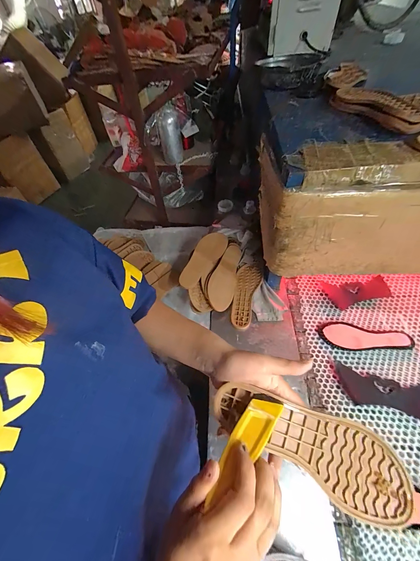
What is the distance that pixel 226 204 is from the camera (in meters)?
1.013

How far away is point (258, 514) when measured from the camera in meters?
0.197

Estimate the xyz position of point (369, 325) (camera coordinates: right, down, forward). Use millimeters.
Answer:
(458, 127, 717)

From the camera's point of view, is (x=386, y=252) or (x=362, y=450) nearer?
(x=362, y=450)

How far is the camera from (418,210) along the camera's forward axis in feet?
1.625

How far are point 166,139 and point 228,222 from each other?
406 mm

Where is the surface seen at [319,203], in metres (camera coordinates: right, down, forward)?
(0.228, -0.165, 0.506)

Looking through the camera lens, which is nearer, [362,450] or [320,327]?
[362,450]

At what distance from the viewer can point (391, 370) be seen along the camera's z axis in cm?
64.6

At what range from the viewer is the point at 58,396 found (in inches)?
6.60

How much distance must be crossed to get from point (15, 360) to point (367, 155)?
621 millimetres

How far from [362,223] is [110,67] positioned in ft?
2.905

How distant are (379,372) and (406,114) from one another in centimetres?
59.5

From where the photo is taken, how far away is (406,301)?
2.485ft

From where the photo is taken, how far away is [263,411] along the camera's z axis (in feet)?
0.895

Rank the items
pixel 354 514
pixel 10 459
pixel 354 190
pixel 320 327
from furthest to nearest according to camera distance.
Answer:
pixel 320 327
pixel 354 190
pixel 354 514
pixel 10 459

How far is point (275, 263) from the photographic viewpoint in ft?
2.179

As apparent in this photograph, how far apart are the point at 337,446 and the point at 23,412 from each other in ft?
1.057

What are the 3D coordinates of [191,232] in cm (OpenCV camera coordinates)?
(-8.2, -20.2, 96.4)

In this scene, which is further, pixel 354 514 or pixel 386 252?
pixel 386 252

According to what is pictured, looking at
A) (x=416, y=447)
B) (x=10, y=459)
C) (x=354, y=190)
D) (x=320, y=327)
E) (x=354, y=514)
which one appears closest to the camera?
(x=10, y=459)

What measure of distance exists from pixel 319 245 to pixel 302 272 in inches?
3.79

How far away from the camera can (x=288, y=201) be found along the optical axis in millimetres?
510
